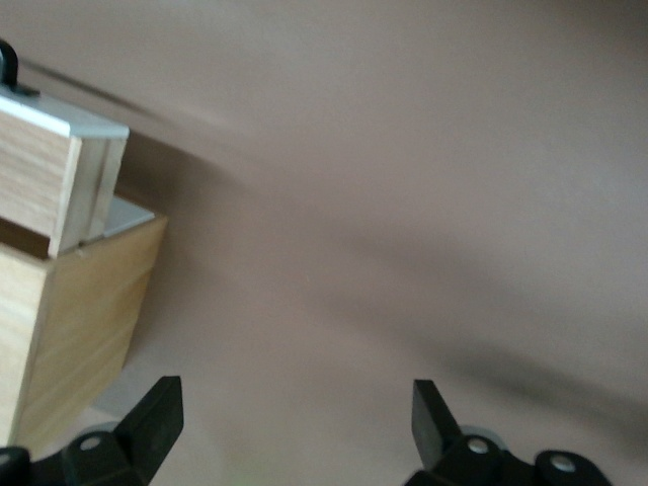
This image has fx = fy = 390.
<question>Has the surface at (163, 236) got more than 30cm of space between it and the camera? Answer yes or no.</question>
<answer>yes</answer>
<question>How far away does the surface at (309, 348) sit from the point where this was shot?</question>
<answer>Estimated at 53.0cm.</answer>
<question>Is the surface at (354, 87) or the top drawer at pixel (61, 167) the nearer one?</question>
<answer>Closer: the top drawer at pixel (61, 167)</answer>
